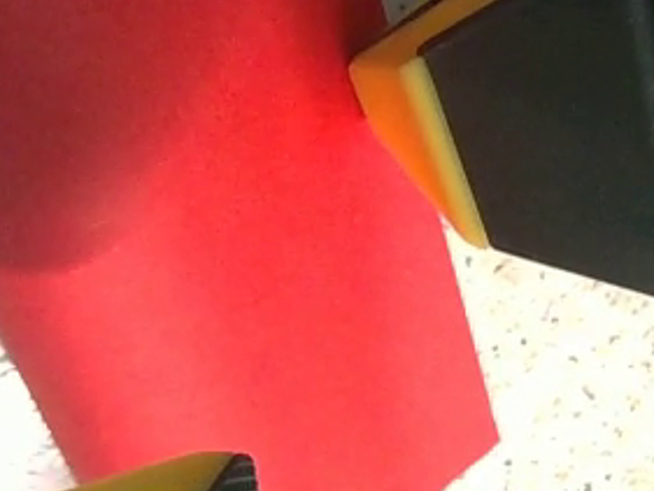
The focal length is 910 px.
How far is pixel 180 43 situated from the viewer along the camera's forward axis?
142mm

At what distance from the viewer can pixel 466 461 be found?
21.3 centimetres

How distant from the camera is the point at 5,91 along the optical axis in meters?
0.131

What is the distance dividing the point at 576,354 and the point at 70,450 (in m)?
0.121

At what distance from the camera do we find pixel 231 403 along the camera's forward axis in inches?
6.54

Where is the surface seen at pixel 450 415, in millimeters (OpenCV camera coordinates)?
(28, 38, 204)

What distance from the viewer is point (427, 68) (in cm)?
12.8

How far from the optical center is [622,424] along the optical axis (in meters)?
0.240

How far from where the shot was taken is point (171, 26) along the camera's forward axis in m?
0.140

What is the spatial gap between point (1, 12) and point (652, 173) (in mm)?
91

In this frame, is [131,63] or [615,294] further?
[615,294]

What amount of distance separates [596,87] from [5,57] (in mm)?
81

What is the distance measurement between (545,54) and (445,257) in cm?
7.8

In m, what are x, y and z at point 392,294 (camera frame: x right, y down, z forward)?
(0.013, 0.010, 0.182)

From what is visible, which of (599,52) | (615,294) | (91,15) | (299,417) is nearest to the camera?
(599,52)

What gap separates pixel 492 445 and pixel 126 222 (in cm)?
11.2

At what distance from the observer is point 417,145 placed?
14.2 cm

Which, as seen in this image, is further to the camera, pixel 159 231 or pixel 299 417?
pixel 299 417

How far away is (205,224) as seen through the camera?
0.504 ft

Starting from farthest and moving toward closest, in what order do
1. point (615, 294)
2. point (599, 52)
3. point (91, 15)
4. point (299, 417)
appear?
point (615, 294)
point (299, 417)
point (91, 15)
point (599, 52)

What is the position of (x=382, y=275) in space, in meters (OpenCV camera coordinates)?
(0.011, 0.006, 0.180)

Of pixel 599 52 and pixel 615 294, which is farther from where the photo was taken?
pixel 615 294
